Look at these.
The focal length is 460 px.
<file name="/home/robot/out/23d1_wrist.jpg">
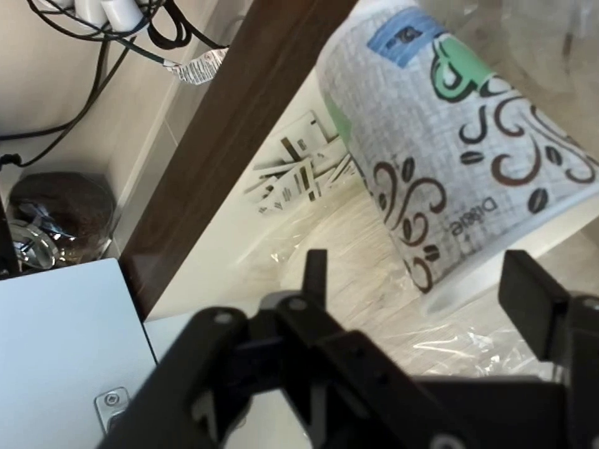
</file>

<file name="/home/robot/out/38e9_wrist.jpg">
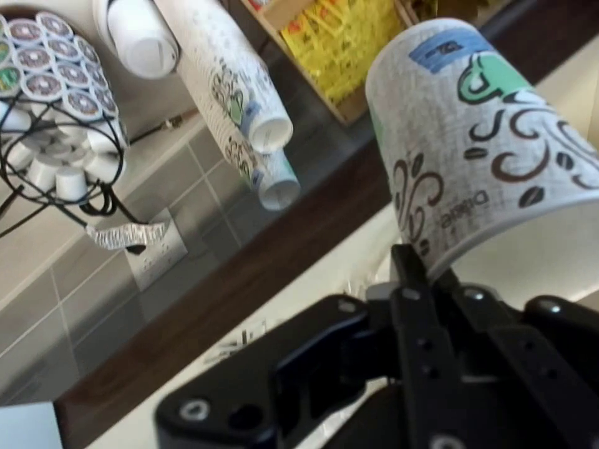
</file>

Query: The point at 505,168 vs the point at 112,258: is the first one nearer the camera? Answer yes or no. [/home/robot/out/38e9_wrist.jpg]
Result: yes
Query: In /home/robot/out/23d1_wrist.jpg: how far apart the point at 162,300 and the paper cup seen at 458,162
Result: approximately 10.2in
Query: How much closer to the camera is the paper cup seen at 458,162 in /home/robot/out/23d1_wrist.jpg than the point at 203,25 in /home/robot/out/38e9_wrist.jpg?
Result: 18.9in
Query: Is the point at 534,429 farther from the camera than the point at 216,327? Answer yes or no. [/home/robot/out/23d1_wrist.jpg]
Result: no
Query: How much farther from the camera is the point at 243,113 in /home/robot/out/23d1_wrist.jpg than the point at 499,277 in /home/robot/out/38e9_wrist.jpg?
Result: 2.5in
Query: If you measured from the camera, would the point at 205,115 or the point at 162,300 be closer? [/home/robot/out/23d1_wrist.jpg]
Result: the point at 205,115
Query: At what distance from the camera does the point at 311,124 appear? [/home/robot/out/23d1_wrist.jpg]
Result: approximately 9.5in
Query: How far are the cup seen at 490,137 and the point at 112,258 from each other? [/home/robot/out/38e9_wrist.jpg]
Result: approximately 36.7in
